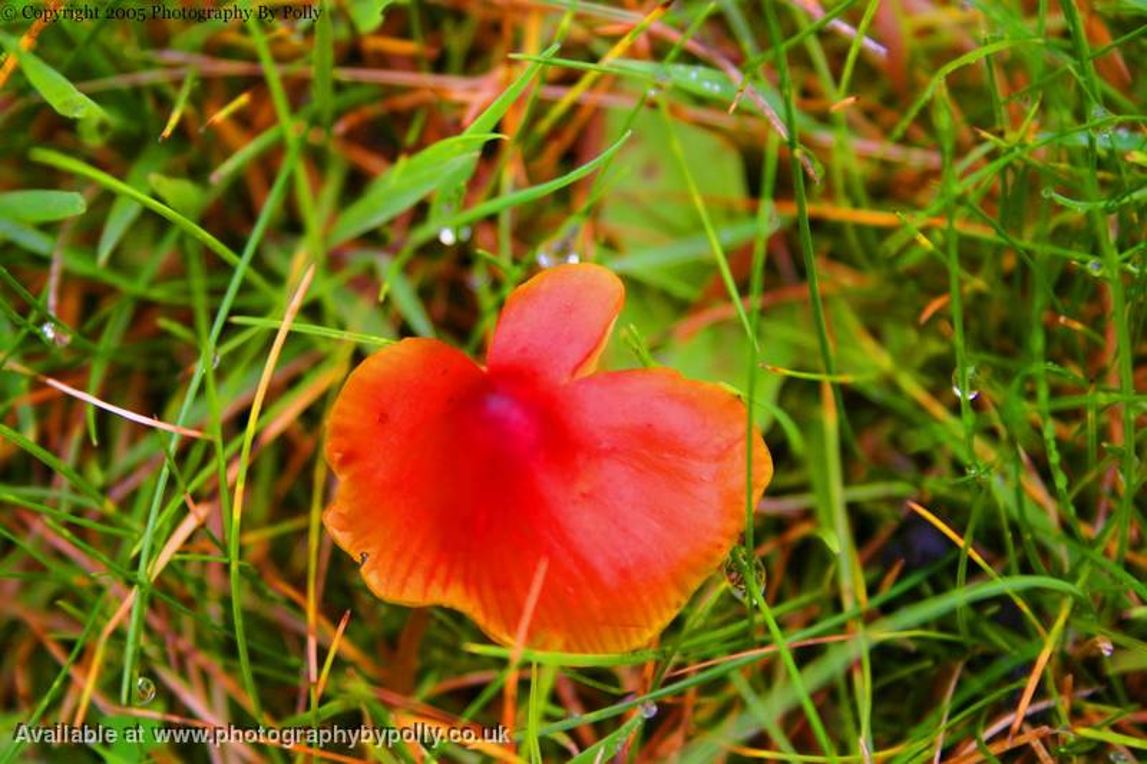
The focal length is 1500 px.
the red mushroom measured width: 4 cm.
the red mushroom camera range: 15 cm.
